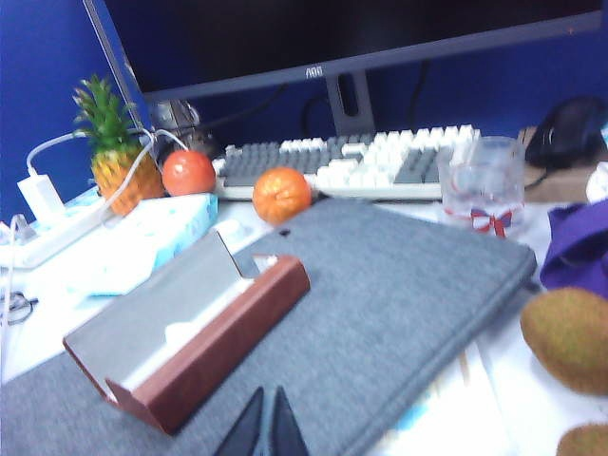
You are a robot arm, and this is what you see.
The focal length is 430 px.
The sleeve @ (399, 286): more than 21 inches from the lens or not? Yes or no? no
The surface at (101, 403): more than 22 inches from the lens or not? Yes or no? no
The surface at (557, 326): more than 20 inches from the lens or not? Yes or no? no
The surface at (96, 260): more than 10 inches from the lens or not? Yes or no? yes
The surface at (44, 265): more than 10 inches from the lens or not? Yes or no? yes
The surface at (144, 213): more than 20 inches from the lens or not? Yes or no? yes
